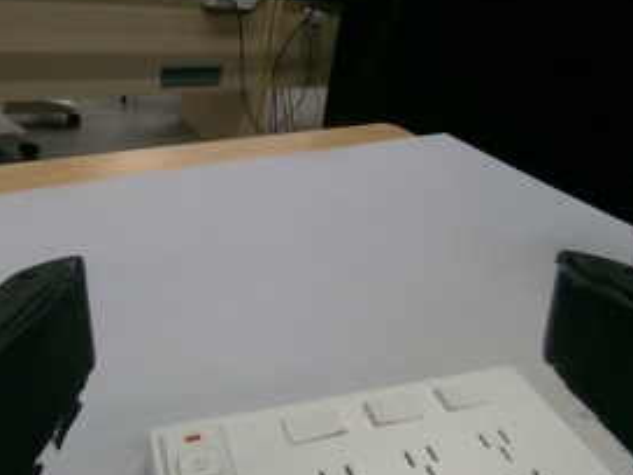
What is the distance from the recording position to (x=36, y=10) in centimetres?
121.9

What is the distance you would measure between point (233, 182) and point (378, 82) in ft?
3.760

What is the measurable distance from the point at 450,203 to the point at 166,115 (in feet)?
6.241

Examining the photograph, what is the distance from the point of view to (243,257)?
39.4cm

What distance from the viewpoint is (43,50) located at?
127.7 centimetres

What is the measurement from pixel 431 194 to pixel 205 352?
0.343 m

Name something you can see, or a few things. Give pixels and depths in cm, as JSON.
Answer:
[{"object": "strip", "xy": [378, 455], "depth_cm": 23.6}]

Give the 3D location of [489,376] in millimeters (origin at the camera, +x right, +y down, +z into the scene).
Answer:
(98, 79, 299)

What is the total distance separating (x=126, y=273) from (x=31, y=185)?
183 millimetres

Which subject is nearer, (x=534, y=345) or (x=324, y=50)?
(x=534, y=345)

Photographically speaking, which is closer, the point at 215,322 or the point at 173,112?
the point at 215,322

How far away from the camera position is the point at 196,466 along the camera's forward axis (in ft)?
0.682

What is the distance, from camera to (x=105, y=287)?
1.081 ft

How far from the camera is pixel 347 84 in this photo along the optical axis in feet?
5.456

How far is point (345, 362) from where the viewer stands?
0.319 metres

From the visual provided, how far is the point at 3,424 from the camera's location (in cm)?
6.2

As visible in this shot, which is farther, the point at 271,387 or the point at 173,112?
the point at 173,112

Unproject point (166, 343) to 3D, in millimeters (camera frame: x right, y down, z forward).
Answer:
(-92, 65, 300)
